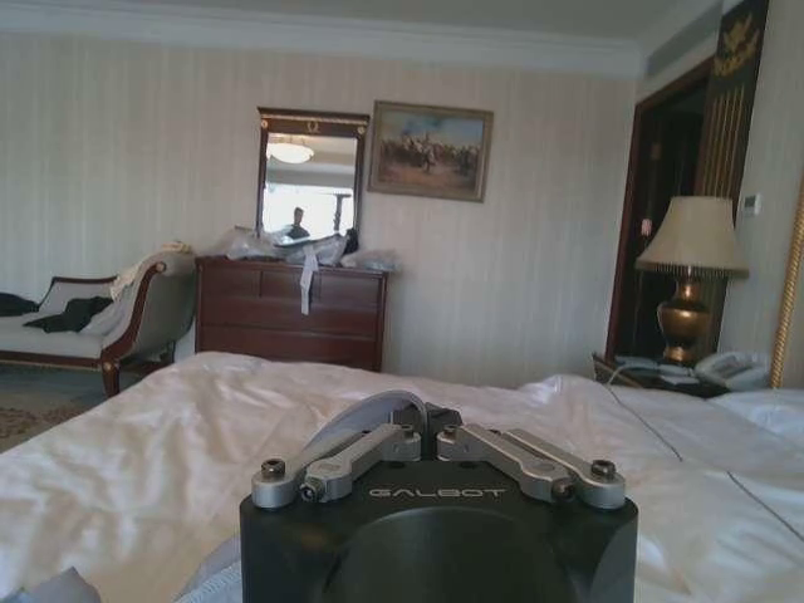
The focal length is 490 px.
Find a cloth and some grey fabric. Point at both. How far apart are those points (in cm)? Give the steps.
Cloth: pixel (79, 310), depth ≈ 307.1 cm
Grey fabric: pixel (63, 292), depth ≈ 337.5 cm
Offset across the image ≈ 33.6 cm
Depth offset = 337.5 - 307.1 = 30.4 cm
Distance = √(offset across the image² + depth offset²) = √(33.6² + 30.4²) = 45.3 cm
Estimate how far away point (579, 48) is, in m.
3.301
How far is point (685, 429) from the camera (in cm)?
109.2
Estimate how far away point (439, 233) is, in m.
3.444
